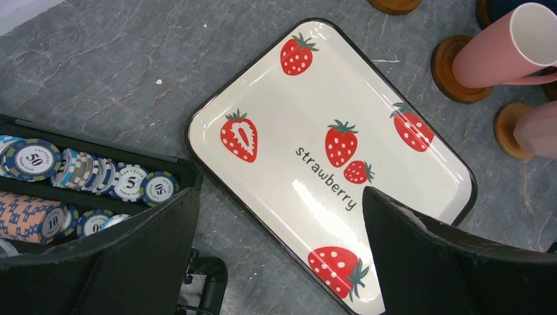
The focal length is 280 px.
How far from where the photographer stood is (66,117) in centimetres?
33.0

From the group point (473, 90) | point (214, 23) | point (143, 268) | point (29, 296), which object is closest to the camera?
point (29, 296)

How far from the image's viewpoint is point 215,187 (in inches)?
13.85

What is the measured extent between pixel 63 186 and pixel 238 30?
0.28m

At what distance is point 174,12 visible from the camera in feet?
1.22

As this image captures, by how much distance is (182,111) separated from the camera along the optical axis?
0.36 m

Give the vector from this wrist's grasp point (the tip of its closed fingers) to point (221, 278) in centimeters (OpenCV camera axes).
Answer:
(-6.8, 11.8, 17.1)

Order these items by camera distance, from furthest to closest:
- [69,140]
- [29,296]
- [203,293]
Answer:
[203,293]
[69,140]
[29,296]

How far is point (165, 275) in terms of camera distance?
0.11 meters

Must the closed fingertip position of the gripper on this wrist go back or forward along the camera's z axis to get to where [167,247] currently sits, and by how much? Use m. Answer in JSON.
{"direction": "back", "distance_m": 0.042}

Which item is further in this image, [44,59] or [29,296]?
[44,59]

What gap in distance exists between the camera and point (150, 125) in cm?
34.6

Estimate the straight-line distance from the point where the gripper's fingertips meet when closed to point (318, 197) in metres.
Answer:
0.23

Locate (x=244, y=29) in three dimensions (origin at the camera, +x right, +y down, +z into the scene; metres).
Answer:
(-0.053, -0.177, 0.386)

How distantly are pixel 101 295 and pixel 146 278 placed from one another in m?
0.02

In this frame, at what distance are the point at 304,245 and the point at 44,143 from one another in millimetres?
300

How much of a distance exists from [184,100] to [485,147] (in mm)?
448

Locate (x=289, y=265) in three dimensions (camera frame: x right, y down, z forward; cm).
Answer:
(0.9, 13.5, 35.6)

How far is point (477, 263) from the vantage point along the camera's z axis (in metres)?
0.06

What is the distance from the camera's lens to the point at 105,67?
13.60 inches

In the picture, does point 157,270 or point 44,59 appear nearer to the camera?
point 157,270

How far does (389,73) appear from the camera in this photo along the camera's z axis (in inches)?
16.56

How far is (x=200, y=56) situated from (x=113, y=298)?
13.67 inches

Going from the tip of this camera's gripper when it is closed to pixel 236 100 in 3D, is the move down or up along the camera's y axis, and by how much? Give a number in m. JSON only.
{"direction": "up", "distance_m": 0.094}

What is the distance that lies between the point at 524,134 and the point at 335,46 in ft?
1.00

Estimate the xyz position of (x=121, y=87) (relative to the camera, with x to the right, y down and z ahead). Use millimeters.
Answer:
(-199, -87, 346)

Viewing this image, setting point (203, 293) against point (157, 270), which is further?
point (203, 293)
